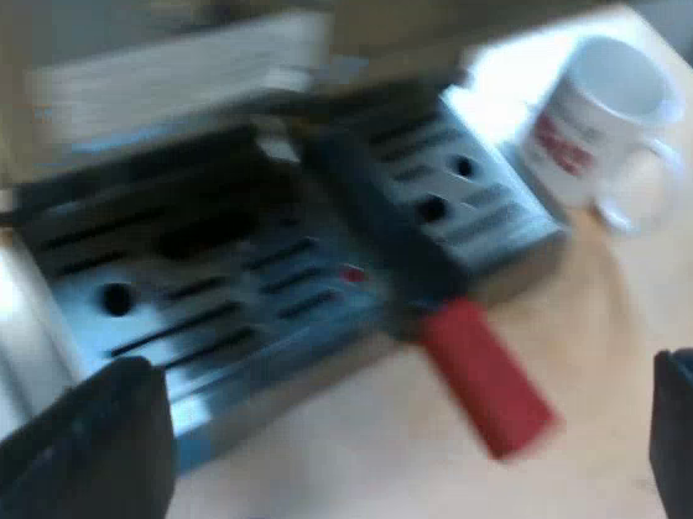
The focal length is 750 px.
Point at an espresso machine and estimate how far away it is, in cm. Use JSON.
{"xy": [222, 118], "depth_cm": 20.0}
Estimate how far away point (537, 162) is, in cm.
53.4
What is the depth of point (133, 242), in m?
0.367
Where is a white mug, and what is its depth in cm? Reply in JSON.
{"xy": [582, 147], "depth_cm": 50.2}
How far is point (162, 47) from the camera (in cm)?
16.9
